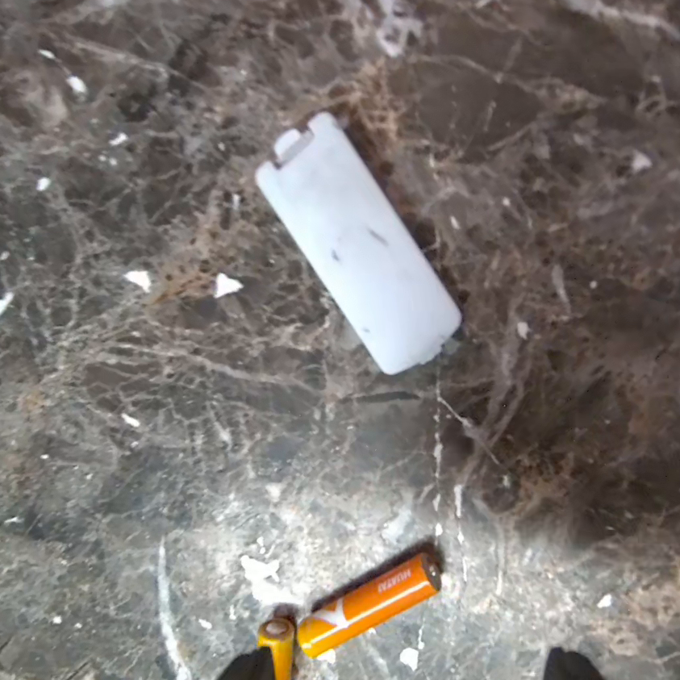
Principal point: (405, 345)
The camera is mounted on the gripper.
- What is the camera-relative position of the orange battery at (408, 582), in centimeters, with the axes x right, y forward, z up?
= (0.1, 14.2, -5.1)
